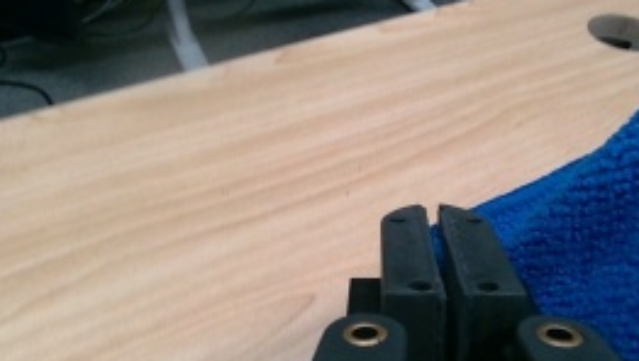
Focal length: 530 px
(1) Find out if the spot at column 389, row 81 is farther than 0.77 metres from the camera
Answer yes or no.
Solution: No
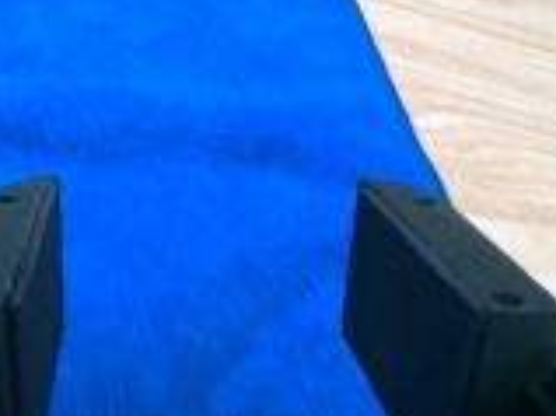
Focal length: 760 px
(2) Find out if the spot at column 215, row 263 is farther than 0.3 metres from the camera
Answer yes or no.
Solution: No
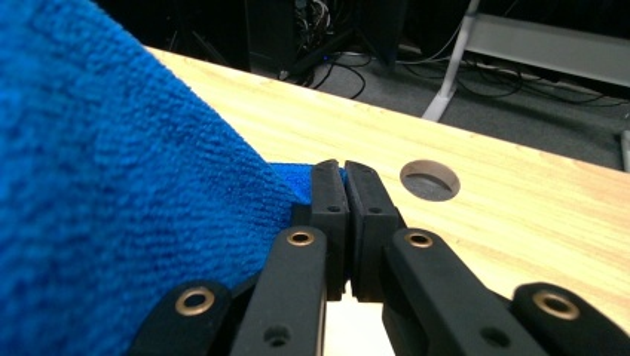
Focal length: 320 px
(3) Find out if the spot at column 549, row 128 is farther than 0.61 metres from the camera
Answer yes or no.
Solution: Yes
